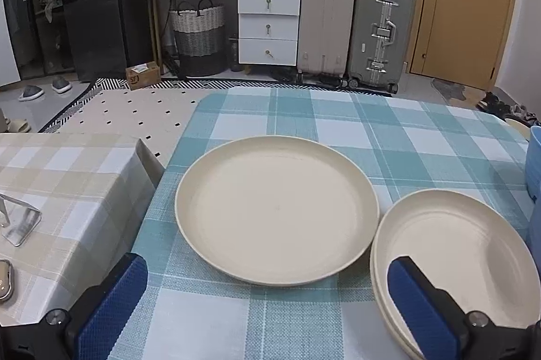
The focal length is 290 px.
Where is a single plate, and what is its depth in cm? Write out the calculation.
Pixel: (274, 209)
Edge pixels: (174, 211), (379, 211)
Apparent size = 379 - 174 = 205 px
Physical size ≈ 22.7 cm
Depth = focal length × physical size / apparent size = 290 × 22.7 / 205 = 32.1 cm
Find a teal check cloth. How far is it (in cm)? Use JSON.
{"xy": [274, 347], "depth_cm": 21.8}
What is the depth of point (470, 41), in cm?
205.9
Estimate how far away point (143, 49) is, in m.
2.076
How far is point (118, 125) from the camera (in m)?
1.540
